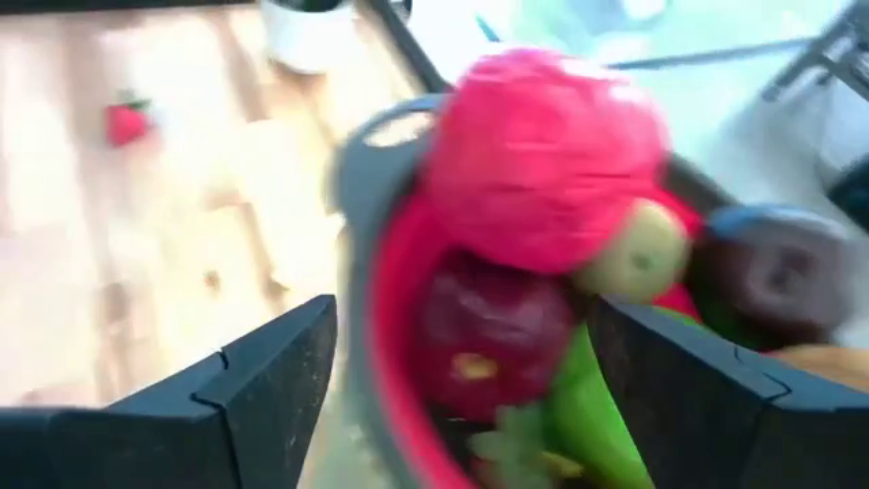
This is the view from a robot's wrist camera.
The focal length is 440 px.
[request] would 2.3 centimetres of forward travel leave the gripper short of the dark red plum at (490, 326)
Return a boolean.
[reply] true
[request] How far should you strafe to line up with the dark red plum at (490, 326)?
[reply] 0.9 centimetres right
[request] Does pointing the jaws straight at the dark red plum at (490, 326) require an upward or a downward shift in the gripper camera image?
[reply] down
